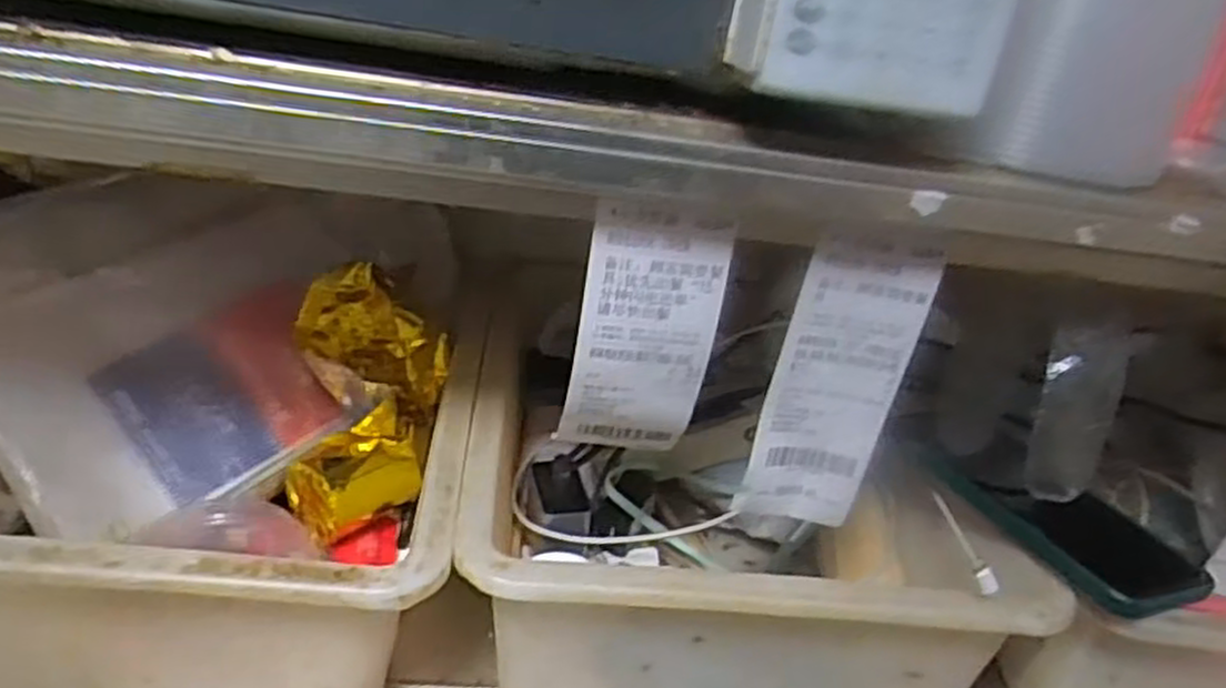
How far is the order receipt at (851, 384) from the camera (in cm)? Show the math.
Endpoints: (882, 247), (792, 519)
Actual span ≈ 12.4 cm
Span in the image = √((882 − 792)² + (519 − 247)²) = 287 px
Focal length ≈ 880 px
Distance from the camera = focal length × actual span ÷ span in the image = 880 × 12.4 ÷ 287 = 38.0 cm
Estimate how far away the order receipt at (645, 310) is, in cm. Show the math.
Endpoints: (668, 210), (625, 447)
Actual span ≈ 10.0 cm
Span in the image = √((668 − 625)² + (447 − 210)²) = 241 px
Distance from the camera = focal length × actual span ÷ span in the image = 880 × 10.0 ÷ 241 = 36.5 cm
